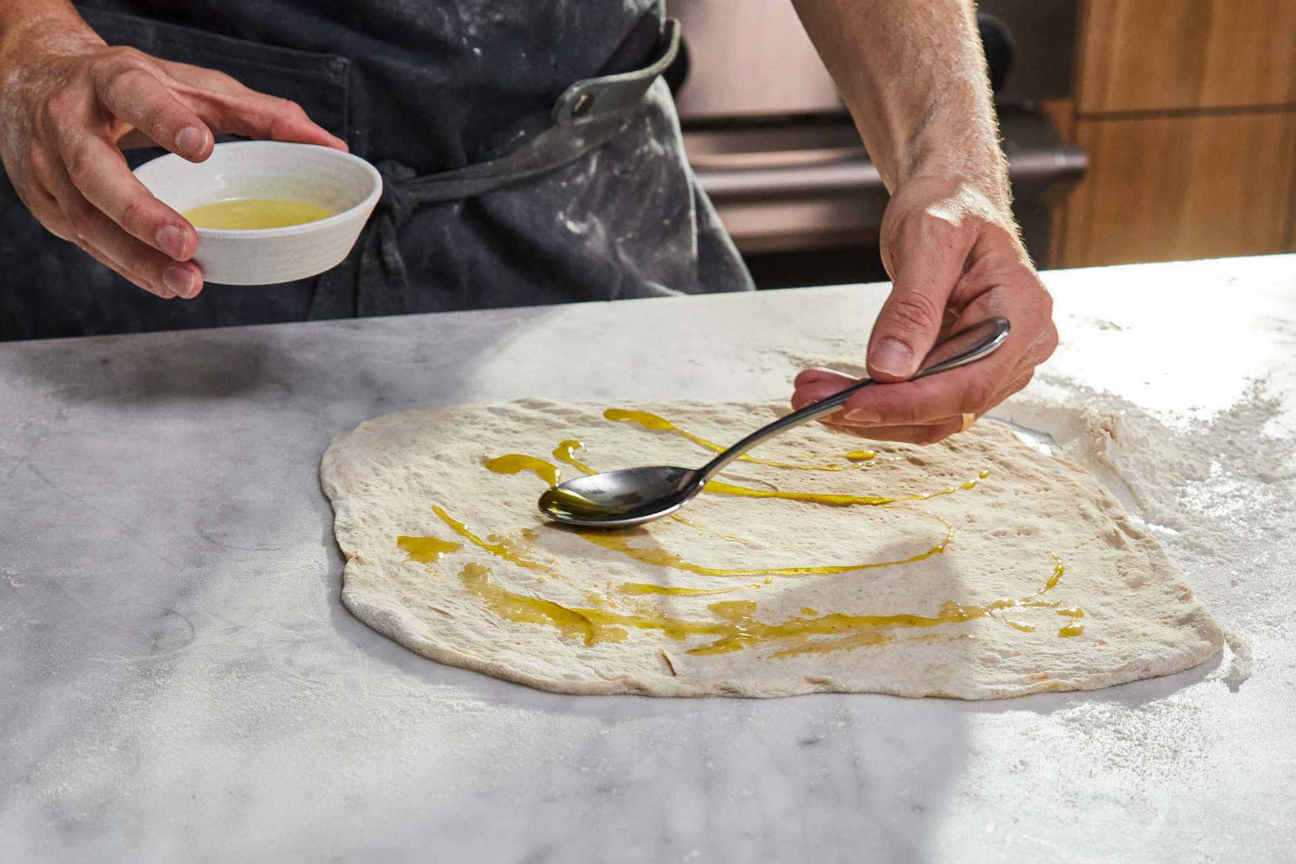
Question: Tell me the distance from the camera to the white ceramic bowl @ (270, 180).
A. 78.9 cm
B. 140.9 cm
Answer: A

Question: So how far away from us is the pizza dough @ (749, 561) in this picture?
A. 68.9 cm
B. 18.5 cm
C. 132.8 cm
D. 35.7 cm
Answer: A

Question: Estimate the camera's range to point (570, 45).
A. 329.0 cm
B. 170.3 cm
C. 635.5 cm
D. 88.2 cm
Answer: D

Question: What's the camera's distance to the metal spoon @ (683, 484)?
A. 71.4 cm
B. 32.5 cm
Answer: A

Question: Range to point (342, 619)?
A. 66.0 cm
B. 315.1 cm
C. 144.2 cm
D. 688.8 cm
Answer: A

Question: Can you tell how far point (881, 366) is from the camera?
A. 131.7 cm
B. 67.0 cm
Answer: B

